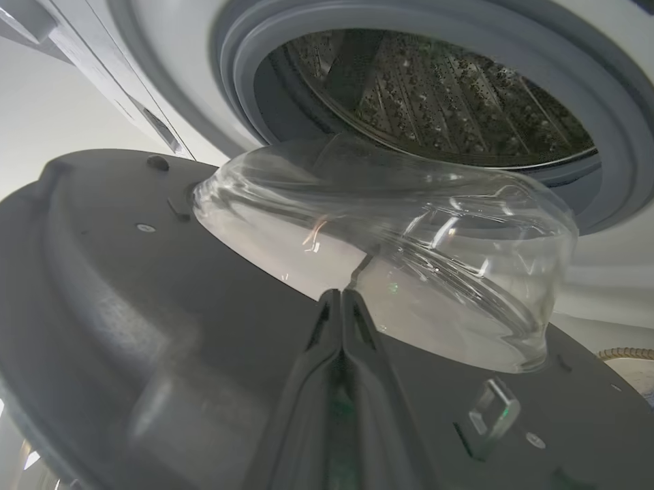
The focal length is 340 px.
The depth of point x=605, y=333 is 50.2 cm.
Along the optical axis, point x=610, y=294 is offset behind point x=640, y=226 by 14.8 cm.
Measured from the camera, the closer of point x=631, y=227 and point x=583, y=333 is point x=631, y=227.
The distance from the camera to point x=637, y=372 is 36.2 cm.
